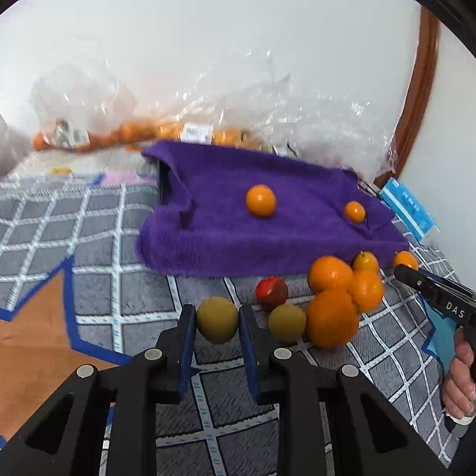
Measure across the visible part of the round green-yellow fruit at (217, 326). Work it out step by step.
Actual span ≈ 2.5 cm
Edge pixels: (217, 296), (217, 344)
Apparent span = 344 - 296 = 48 px
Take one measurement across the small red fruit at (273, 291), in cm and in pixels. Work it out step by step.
Actual span ≈ 2.5 cm
Edge pixels: (256, 301), (286, 284)
Apparent span = √((286 - 256)² + (301 - 284)²) = 34 px
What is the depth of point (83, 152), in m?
0.29
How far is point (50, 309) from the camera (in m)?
0.12
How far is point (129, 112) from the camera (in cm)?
30.7
